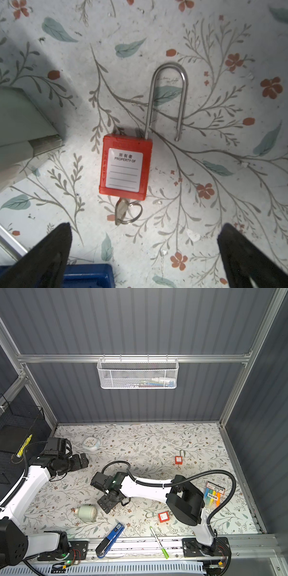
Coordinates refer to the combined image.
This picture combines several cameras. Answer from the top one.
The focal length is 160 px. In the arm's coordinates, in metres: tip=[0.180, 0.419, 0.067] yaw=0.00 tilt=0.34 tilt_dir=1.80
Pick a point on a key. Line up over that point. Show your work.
Key: pixel (121, 212)
Going straight down, the gripper lands at: (149, 189)
Error right in the picture ≈ -0.025 m
Error up in the picture ≈ -0.020 m
Picture right, in the arm's axes = (cos(yaw), sin(yaw)) = (cos(0.00), sin(0.00)) = (1.000, 0.000)
Picture up, in the arm's axes = (-sin(yaw), cos(yaw)) = (0.000, 1.000)
Move = error right × picture right + error up × picture up = -0.025 × (1.000, 0.000) + (-0.020) × (0.000, 1.000) = (-0.025, -0.020) m
Target = tip + move = (0.180, 0.419) + (-0.025, -0.020) = (0.155, 0.399) m
Length of the move = √((-0.025)² + (-0.020)²) = 0.032 m
Lined up before the move (within 0.02 m)? 0.032 ≥ 0.02, so no
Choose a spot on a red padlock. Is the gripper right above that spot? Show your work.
Red padlock: pixel (125, 169)
Going straight down, the gripper lands at: (149, 189)
Error right in the picture ≈ -0.018 m
Error up in the picture ≈ 0.024 m
Picture right, in the arm's axes = (cos(yaw), sin(yaw)) = (cos(0.00), sin(0.00)) = (1.000, 0.000)
Picture up, in the arm's axes = (-sin(yaw), cos(yaw)) = (0.000, 1.000)
Move = error right × picture right + error up × picture up = -0.018 × (1.000, 0.000) + 0.024 × (0.000, 1.000) = (-0.018, 0.024) m
Target = tip + move = (0.180, 0.419) + (-0.018, 0.024) = (0.162, 0.443) m
Length of the move = √((-0.018)² + 0.024²) = 0.030 m
Lined up (within 0.02 m)? 0.030 ≥ 0.02, so no
